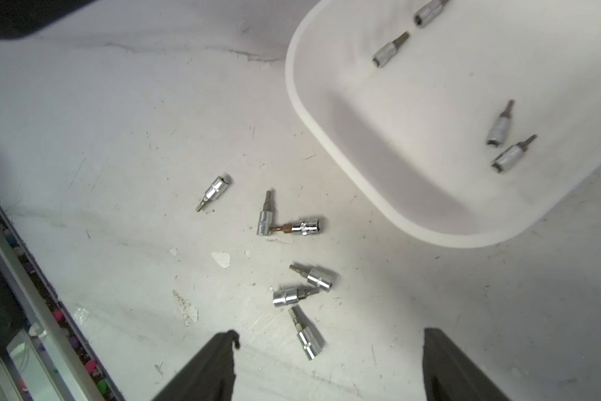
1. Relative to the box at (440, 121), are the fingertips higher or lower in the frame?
lower
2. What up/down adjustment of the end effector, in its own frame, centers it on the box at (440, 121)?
up 0.044m
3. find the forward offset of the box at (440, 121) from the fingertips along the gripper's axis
0.140m
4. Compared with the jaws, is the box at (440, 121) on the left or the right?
right
